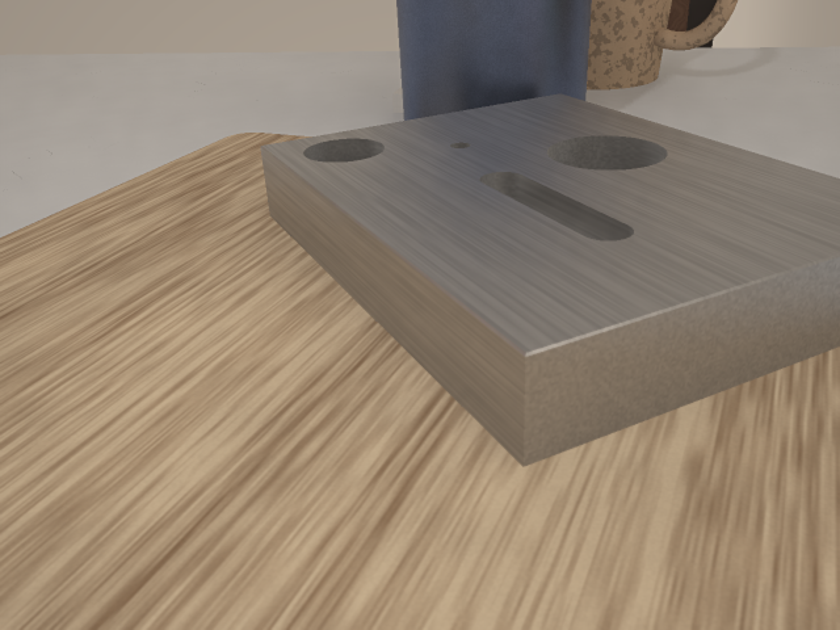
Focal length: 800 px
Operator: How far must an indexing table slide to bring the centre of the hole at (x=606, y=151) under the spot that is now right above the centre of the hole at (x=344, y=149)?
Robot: ~8.7 cm
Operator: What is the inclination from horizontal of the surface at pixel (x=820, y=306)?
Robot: ~90°
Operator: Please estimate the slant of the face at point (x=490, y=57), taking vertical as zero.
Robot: ~1°
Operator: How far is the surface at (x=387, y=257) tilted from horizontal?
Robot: ~89°
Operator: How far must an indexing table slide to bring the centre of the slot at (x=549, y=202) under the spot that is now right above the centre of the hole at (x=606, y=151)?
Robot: ~5.0 cm
